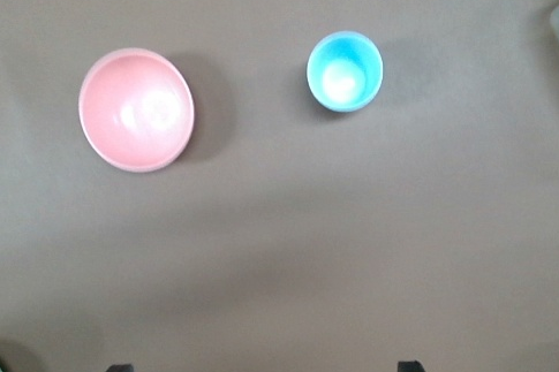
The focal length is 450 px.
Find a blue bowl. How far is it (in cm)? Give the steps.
Position in the image: (345, 62)
Edge pixels: (344, 31), (344, 111)
Size in pixels = 111 − 31 = 80 px
True size ≈ 8.8 cm
Distance = focal length × true size ÷ size in pixels = 450 × 8.8 ÷ 80 = 49.5 cm
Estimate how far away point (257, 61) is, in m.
0.540
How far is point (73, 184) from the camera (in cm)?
58.4
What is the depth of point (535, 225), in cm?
53.9
